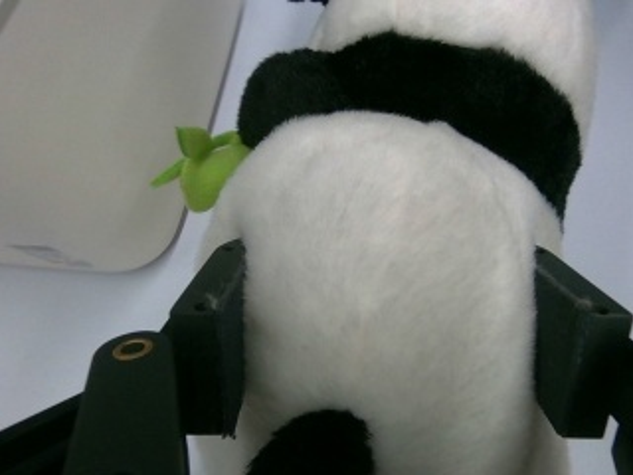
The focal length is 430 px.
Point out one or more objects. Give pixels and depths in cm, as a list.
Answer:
- small bright green felt sprig (202, 169): 13.6 cm

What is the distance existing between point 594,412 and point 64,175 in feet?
0.61

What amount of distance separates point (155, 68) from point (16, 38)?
0.08 metres

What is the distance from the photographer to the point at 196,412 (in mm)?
73

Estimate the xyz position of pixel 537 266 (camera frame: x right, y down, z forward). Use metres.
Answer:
(0.045, 0.006, 0.085)

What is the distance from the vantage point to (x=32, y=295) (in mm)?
267

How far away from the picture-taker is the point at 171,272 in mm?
255

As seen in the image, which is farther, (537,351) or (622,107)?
(622,107)

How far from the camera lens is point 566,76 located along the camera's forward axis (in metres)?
0.10

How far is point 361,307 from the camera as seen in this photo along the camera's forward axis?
0.08m

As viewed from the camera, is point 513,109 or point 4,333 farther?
point 4,333

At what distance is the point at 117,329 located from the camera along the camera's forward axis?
24.8 cm

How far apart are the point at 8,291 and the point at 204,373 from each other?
0.26m

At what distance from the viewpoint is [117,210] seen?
0.21 m

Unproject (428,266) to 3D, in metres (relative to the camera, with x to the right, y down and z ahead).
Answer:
(0.022, 0.005, 0.081)

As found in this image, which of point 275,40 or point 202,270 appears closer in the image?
point 202,270

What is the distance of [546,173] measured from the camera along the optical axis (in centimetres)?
10.3
